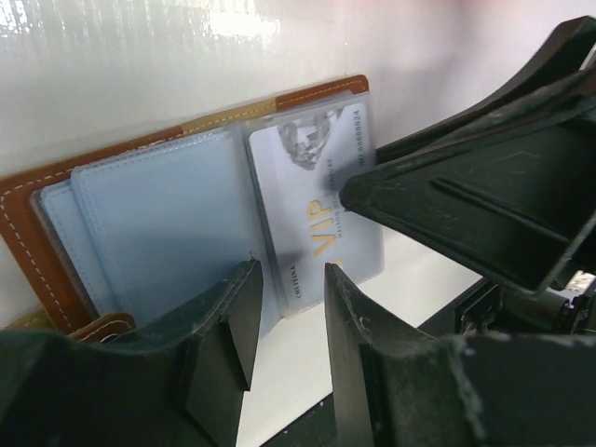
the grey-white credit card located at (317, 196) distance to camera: 164 millimetres
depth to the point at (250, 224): 150 millimetres
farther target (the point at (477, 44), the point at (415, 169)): the point at (477, 44)
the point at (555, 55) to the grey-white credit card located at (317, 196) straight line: 117 millimetres
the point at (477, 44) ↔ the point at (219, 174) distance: 208 millimetres
